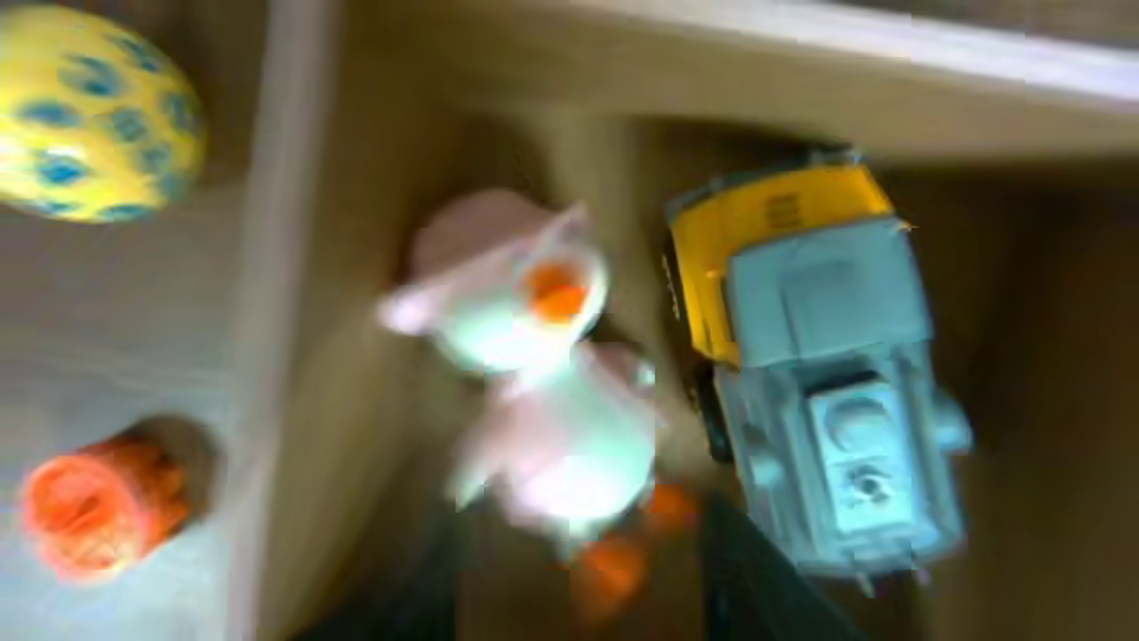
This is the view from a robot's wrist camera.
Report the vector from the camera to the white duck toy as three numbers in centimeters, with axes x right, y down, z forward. (-0.8, 2.6, 16.2)
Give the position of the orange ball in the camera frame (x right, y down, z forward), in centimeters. (-17.5, 7.1, 21.8)
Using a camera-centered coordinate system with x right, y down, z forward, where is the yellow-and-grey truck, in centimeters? (5.8, 0.9, 12.6)
